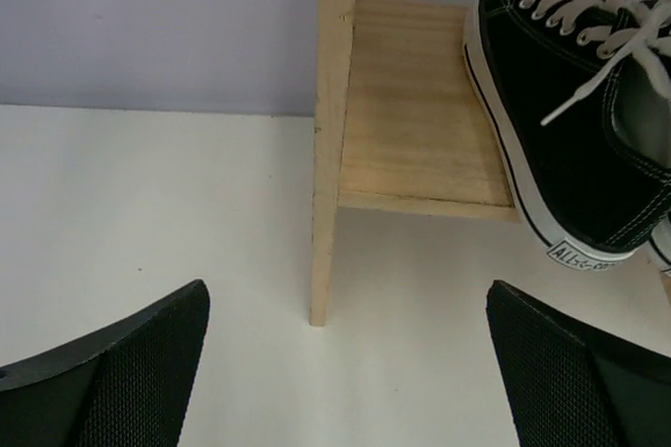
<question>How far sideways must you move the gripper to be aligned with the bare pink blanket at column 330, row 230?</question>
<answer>I can't find the bare pink blanket in this picture.</answer>
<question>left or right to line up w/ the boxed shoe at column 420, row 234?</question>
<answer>This photo doesn't show any boxed shoe.</answer>
